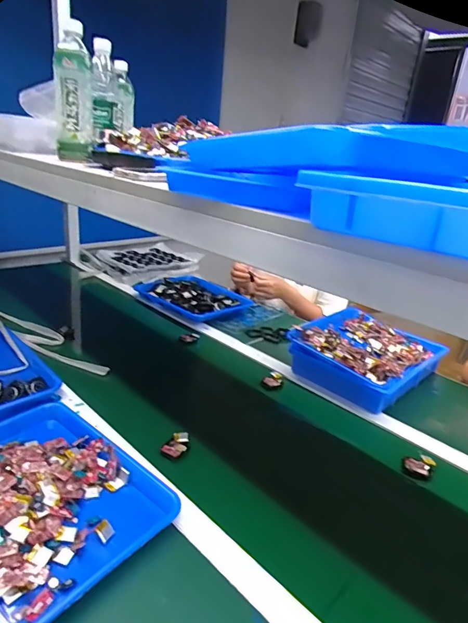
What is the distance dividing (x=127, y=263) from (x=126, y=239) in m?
0.494

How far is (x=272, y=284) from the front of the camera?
1.220m

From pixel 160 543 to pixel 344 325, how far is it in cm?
68.3

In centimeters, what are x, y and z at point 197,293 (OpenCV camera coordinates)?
(-10.7, -5.2, 120.3)

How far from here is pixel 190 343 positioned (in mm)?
1043

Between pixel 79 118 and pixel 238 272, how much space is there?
2.230ft

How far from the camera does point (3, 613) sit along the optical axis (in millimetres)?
428

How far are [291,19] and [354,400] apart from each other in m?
2.475

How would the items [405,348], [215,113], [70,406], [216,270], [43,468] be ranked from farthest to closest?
[215,113]
[216,270]
[405,348]
[70,406]
[43,468]

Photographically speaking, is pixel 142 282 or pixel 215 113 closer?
pixel 142 282

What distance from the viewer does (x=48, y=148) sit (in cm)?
82.6

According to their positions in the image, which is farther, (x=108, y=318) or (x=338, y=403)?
(x=108, y=318)

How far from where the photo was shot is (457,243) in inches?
10.62

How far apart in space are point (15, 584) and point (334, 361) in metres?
0.631

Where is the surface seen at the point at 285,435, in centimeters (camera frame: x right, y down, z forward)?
(14.8, 35.9, 119.4)

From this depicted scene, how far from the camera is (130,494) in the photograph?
1.890 feet

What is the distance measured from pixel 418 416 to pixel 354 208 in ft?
2.121

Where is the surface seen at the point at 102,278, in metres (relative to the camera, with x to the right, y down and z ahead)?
(-0.439, -0.110, 1.378)

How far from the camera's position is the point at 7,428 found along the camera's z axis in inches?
25.79

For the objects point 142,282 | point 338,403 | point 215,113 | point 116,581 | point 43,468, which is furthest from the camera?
point 215,113

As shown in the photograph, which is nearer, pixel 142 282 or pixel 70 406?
pixel 70 406

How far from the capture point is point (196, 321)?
43.21 inches

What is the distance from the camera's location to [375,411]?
0.793 meters
